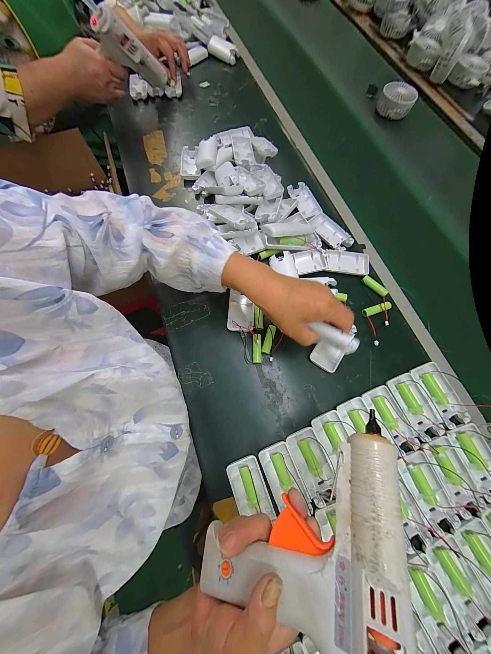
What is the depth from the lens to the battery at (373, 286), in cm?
40.1
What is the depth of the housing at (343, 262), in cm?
41.9
